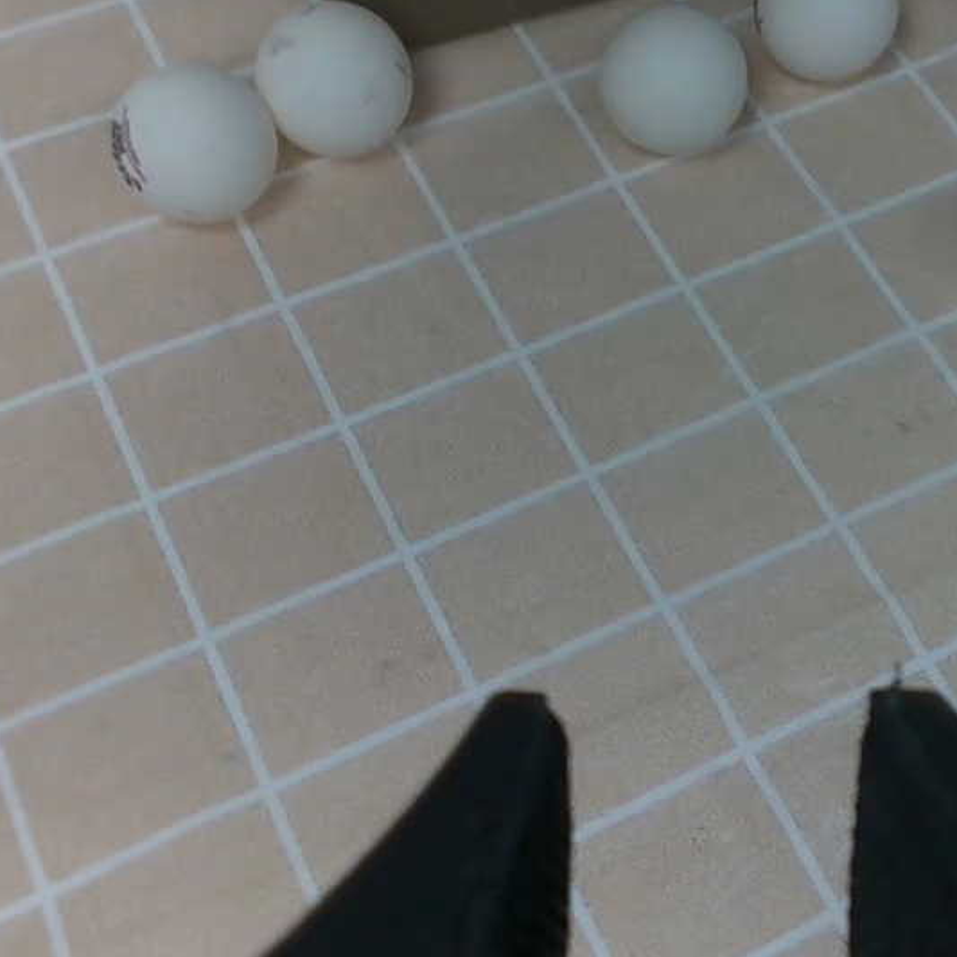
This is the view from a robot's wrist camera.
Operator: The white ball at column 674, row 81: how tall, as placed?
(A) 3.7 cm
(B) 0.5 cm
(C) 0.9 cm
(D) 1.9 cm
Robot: (A)
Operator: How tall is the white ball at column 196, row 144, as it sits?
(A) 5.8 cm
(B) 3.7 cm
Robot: (B)
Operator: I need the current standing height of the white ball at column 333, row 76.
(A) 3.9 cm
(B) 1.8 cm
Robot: (A)
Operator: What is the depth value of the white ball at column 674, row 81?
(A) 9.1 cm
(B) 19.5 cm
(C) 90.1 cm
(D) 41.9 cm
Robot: (D)
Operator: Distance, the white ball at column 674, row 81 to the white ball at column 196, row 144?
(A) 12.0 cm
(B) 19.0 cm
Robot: (A)
